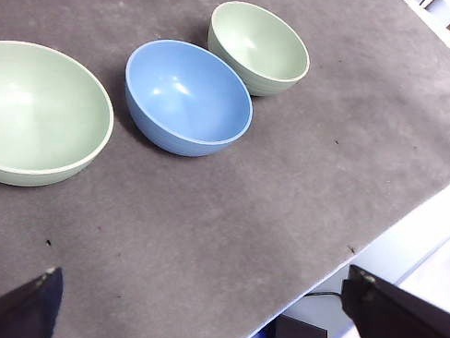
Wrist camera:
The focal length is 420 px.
* **the blue bowl width estimate:** 13.5 cm
* **estimated depth of the blue bowl:** 48.0 cm
